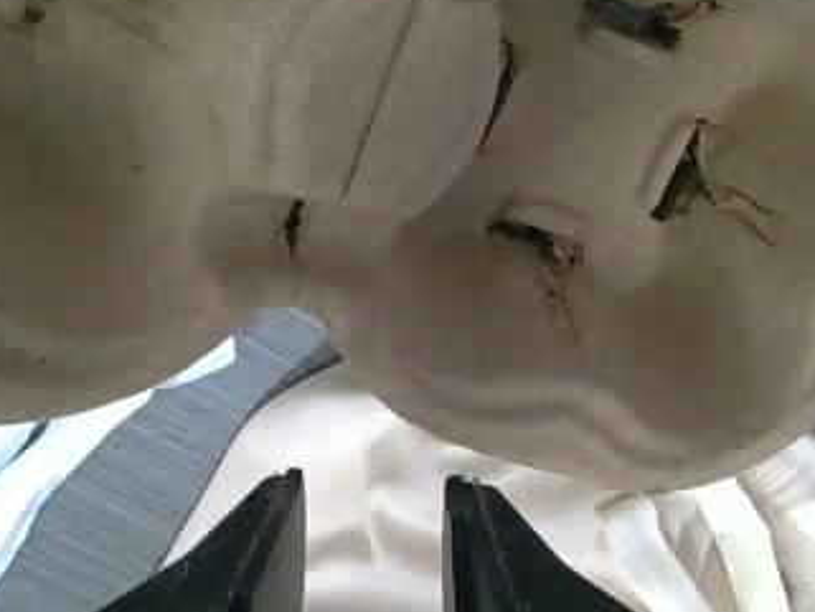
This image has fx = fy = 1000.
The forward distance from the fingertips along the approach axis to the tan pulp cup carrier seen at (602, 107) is 0.082 m.
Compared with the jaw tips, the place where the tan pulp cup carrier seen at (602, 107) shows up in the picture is higher.
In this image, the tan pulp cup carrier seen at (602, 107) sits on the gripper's right.
